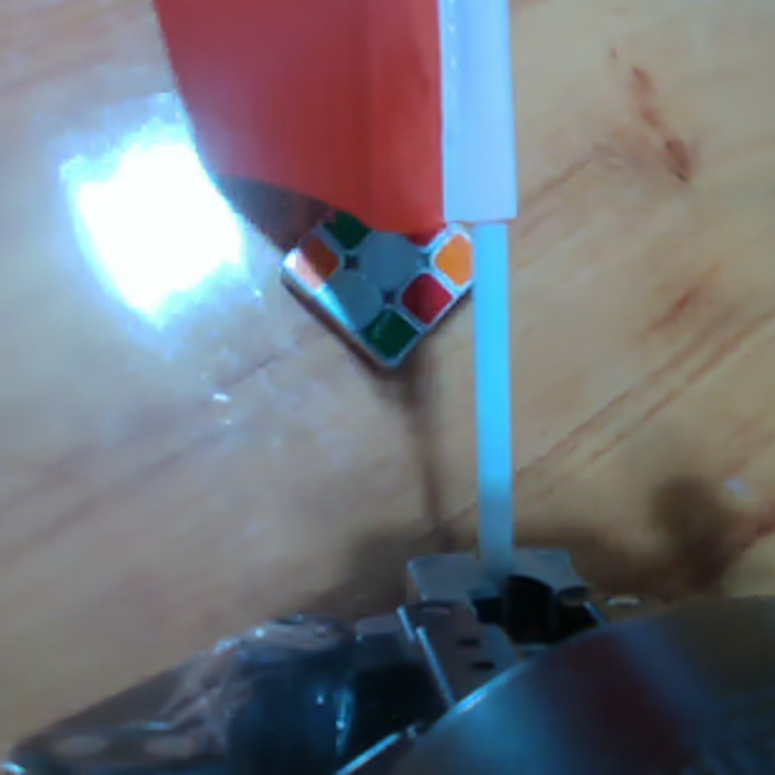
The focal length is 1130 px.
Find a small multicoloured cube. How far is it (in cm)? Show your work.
Pixel: (384, 282)
Edges: (328, 216), (443, 317)
Apparent span = √((443 − 328)² + (317 − 216)²) = 153 px
Physical span ≈ 5.5 cm
Depth = focal length × physical span / apparent span = 1130 × 5.5 / 153 = 40.6 cm
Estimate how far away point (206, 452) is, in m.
0.46
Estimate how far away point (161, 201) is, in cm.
45.6
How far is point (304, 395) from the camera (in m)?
0.46
